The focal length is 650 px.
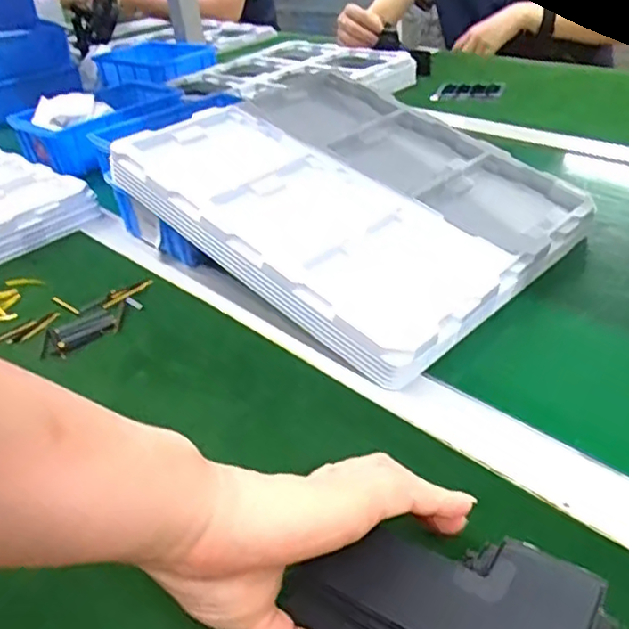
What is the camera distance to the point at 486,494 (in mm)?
347

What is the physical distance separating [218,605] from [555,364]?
313 mm

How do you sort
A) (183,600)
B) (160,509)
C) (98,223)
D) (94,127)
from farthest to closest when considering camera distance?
(94,127) > (98,223) > (183,600) > (160,509)

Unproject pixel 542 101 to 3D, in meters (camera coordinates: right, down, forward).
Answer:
(0.305, -0.286, 0.872)

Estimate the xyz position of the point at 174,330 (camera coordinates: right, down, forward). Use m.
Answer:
(-0.110, 0.012, 0.507)

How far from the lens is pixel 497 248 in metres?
0.493

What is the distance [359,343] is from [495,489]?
0.123 meters

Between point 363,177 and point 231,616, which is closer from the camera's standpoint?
point 231,616

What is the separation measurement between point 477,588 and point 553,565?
0.034m

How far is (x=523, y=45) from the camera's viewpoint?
118.2cm

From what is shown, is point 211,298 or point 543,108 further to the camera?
point 543,108

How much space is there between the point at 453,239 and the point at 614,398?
16.1 cm

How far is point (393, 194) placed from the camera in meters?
0.533

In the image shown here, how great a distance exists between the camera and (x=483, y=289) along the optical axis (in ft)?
1.504

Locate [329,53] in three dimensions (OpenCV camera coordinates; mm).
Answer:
(24, -428, 1067)

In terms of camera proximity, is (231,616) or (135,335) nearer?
(231,616)

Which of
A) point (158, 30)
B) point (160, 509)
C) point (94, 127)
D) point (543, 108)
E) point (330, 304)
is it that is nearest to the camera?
point (160, 509)

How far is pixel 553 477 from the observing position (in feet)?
1.158

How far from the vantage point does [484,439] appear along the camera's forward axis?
0.380 meters

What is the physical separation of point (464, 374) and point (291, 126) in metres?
0.289

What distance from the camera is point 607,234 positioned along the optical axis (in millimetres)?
577

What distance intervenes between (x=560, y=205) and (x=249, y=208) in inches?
10.44

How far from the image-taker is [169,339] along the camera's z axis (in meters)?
0.498
